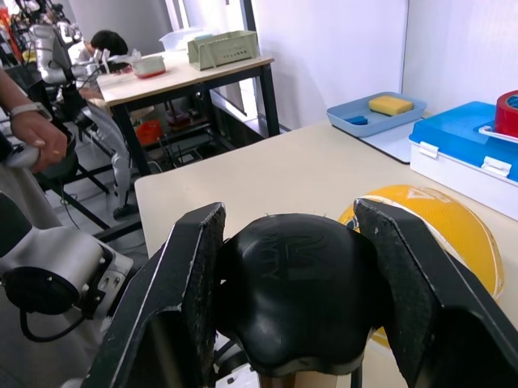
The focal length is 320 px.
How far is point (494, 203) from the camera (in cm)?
49.5
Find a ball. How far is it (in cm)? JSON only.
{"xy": [453, 234], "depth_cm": 27.6}
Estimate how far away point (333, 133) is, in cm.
84.4
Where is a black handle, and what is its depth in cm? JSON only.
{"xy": [295, 279], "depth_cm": 7.1}
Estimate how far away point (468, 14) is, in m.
0.766
